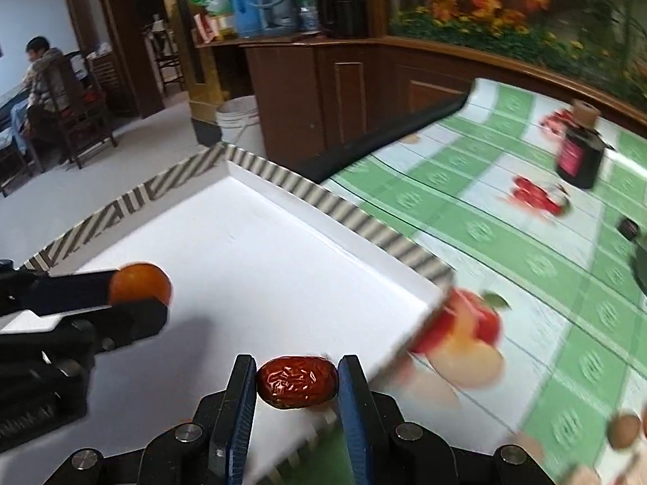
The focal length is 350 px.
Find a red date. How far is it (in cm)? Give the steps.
Pixel: (296, 381)
Edges: (296, 356), (298, 409)
Span in pixels = sqrt((298 - 296)^2 + (409 - 356)^2) = 53 px
True span: about 1.8 cm
Distance = focal length * true span / span in pixels = 350 * 1.8 / 53 = 11.9 cm
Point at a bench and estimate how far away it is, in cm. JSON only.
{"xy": [542, 267], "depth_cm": 21.1}
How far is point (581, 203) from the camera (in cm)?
25.7
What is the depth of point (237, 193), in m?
0.289
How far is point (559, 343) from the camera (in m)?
0.170
